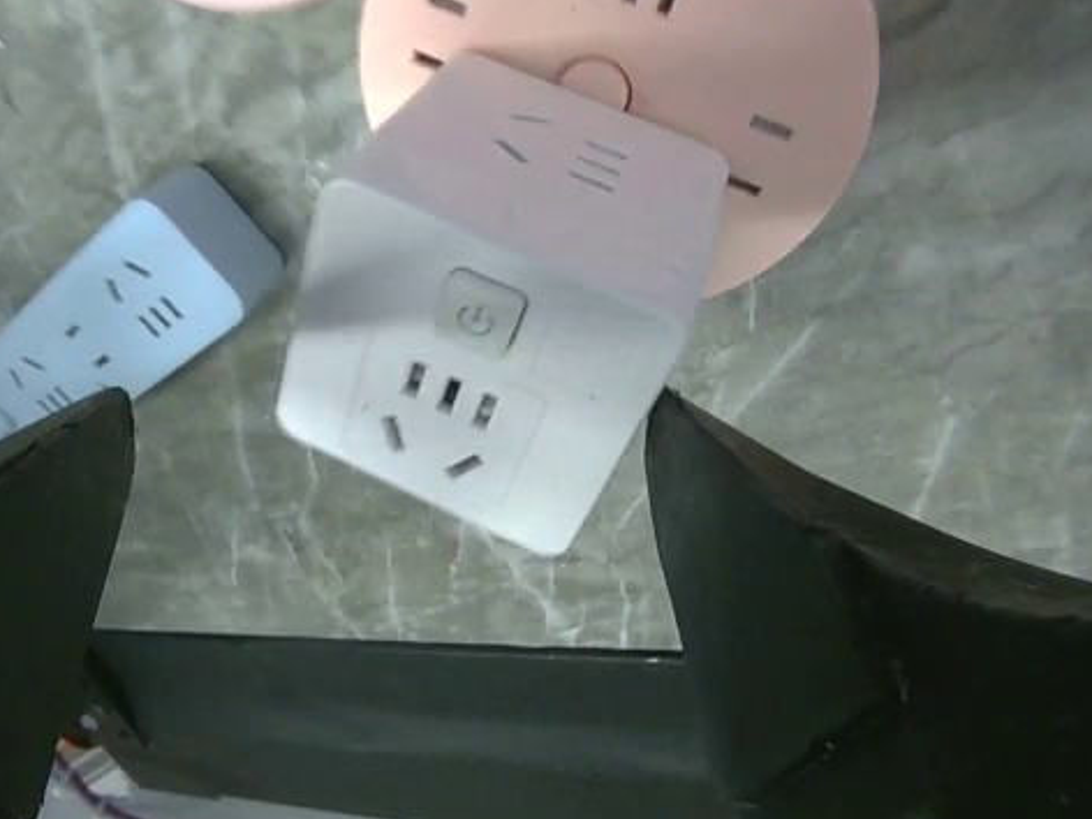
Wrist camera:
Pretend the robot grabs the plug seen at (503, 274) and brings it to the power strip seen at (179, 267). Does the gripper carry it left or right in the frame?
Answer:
Left
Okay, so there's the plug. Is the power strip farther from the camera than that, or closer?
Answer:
Farther
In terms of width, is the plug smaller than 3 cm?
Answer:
Nope
